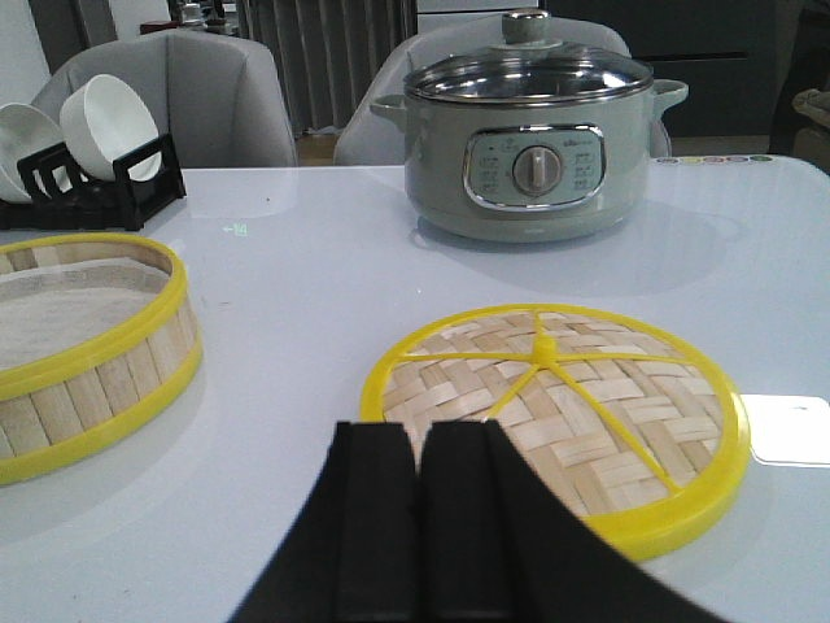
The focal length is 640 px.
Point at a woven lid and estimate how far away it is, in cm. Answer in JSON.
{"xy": [624, 418], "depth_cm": 33.5}
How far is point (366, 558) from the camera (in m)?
0.079
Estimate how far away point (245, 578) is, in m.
0.300
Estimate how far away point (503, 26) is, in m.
0.610
